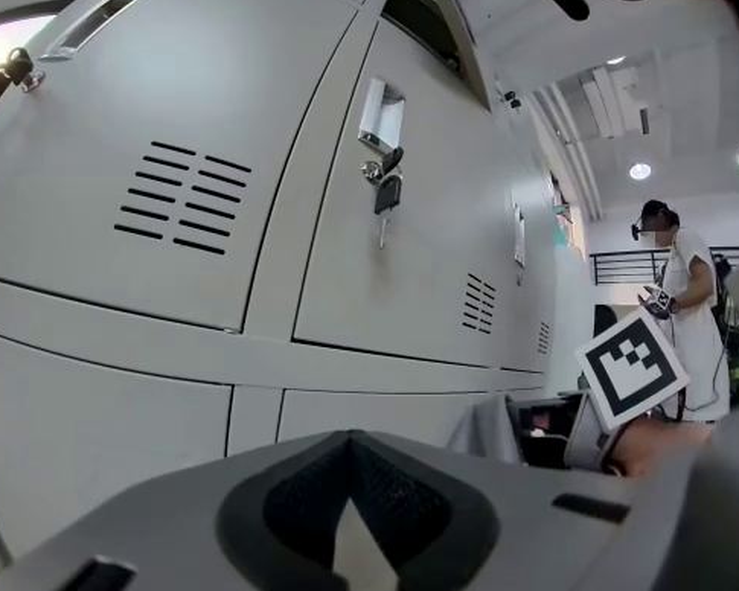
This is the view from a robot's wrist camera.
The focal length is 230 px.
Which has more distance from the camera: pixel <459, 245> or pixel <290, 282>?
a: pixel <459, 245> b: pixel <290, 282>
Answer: a
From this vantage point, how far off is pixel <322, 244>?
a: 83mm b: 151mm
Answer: b
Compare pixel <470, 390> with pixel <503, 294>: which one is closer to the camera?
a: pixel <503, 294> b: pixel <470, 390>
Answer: b
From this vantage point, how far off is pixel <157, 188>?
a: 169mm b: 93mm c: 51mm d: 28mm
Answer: b
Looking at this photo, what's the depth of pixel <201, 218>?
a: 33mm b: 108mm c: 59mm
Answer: b
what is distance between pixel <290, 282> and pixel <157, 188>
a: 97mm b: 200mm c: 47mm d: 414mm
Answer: a
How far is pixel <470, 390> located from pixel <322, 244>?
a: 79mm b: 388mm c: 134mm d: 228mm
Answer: d
